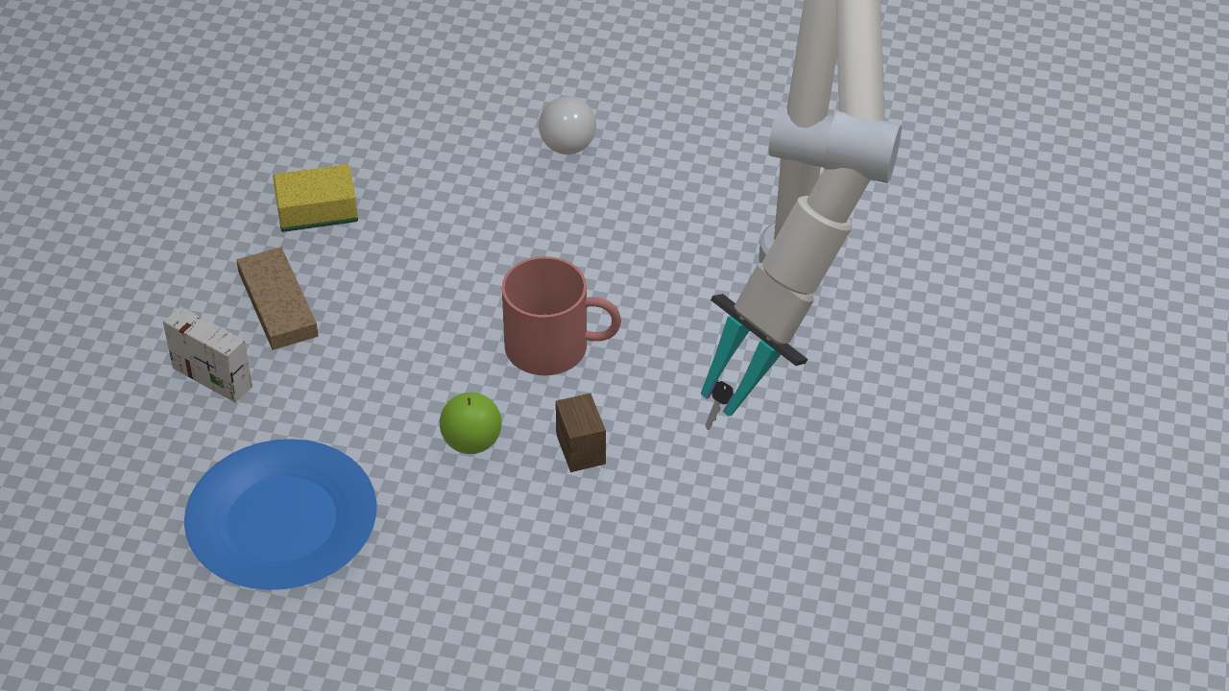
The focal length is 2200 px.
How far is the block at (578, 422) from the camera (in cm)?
220.0
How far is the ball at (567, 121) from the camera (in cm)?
246.6
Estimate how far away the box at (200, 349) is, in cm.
226.7
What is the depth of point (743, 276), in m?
2.414
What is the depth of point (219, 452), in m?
2.241
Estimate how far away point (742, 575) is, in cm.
214.0
